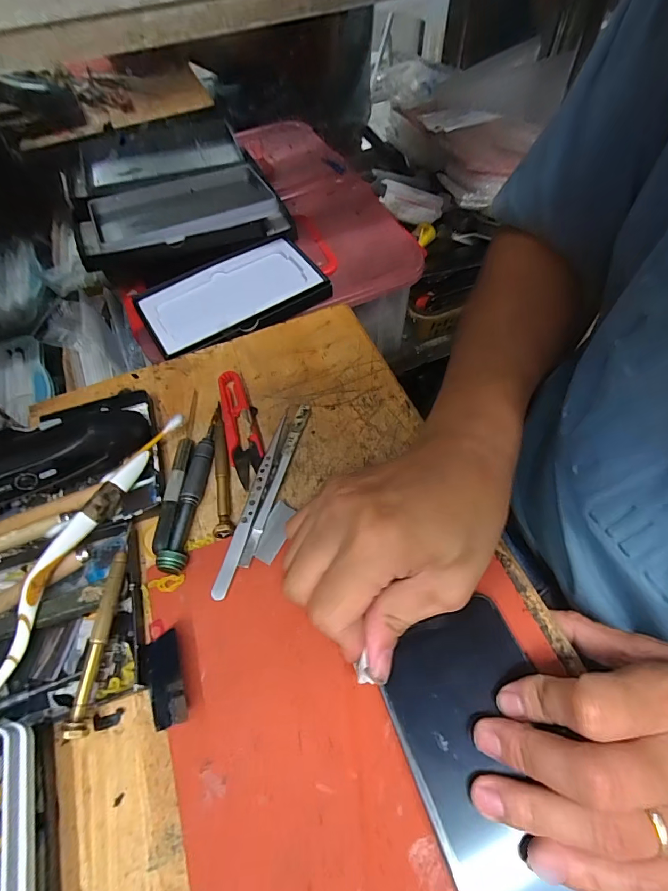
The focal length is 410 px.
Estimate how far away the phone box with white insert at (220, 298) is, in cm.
40.6
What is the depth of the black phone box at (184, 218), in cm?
44.8
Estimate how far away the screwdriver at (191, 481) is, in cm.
28.0
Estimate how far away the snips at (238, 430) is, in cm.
30.8
